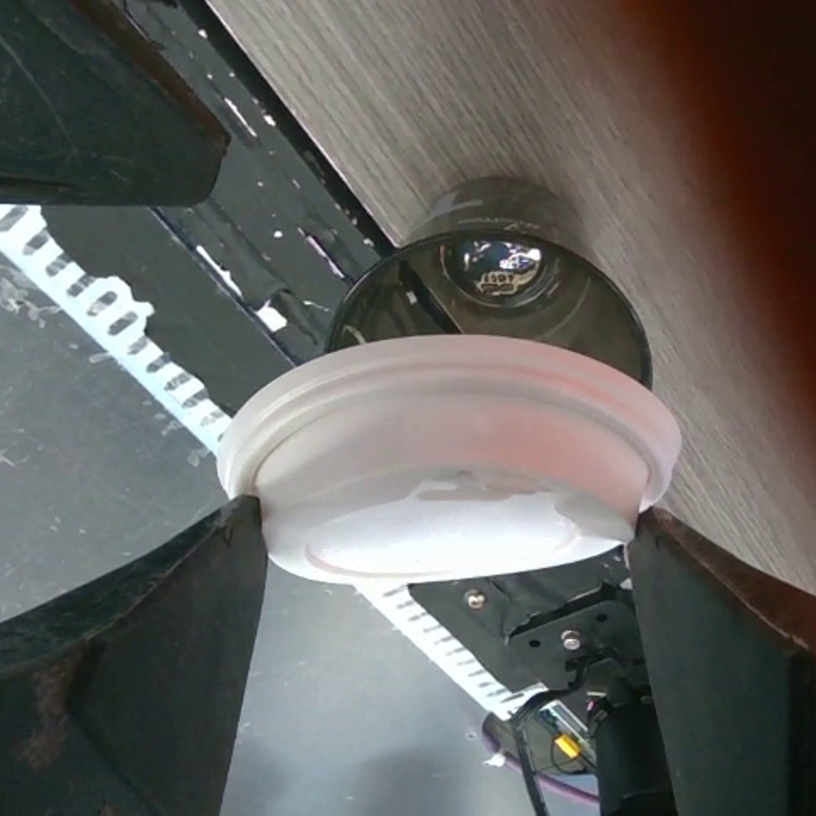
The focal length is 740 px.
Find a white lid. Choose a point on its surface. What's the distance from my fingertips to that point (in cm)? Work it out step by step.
Where the fingertips would meet: at (448, 506), depth ~ 14.9 cm
White lid: at (444, 458), depth ~ 11.6 cm
Forward = object depth - fingertip depth = 11.6 - 14.9 = -3.3 cm
Right of the fingertips ~ 0.0 cm
Down from the fingertips ~ -1.2 cm
Straight-line distance = sqrt(forward**2 + right**2 + down**2) = sqrt((-3.3)**2 + 0.0**2 + (-1.2)**2) = 3.5 cm
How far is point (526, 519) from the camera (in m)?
0.13
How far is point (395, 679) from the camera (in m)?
0.43
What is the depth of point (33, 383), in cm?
32.6
